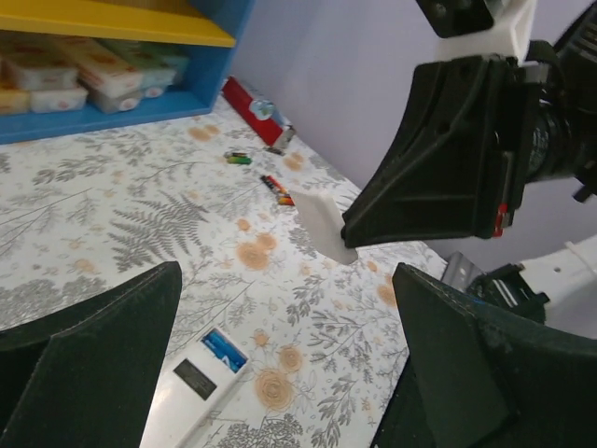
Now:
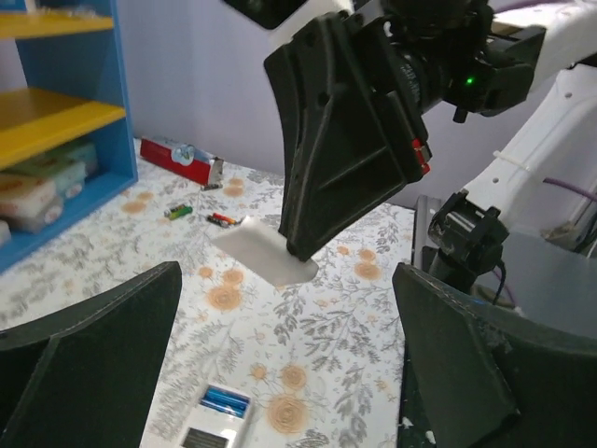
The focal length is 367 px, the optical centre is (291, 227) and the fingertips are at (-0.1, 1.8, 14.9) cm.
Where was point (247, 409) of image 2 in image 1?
[242, 367]
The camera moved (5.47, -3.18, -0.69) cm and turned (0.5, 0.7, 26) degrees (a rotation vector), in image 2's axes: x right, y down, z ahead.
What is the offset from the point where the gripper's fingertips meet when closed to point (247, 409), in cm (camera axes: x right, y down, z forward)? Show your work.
In image 1: (242, 367)
Lens distortion: small
With the camera's turn undone = (242, 367) rotated by (-0.5, -0.7, -26) degrees = (305, 379)
Shift in x = 305 - 247 = 58 px
Pixels from centre = 305 - 291 = 14 px
Depth = (focal length * move right - pixels from centre * move ahead) / shift = (367 * 5.47 - 14 * (-0.69)) / 58 = (2007.49 - (-9.66)) / 58 = 2017.15 / 58 = 34.8 cm
Right of the camera = (x - centre x) * depth / focal length = (247 - 291) * 34.8 / 367 = -4.2 cm
Down from the camera = (y - centre y) * depth / focal length = (409 - 227) * 34.8 / 367 = 17.3 cm
Offset = (right, down, depth) - fingertips = (-4.2, 17.3, 34.8) - (-0.1, 1.8, 14.9) = (-4.1, 15.5, 19.9) cm
Would the fingertips close on that exact spot? no
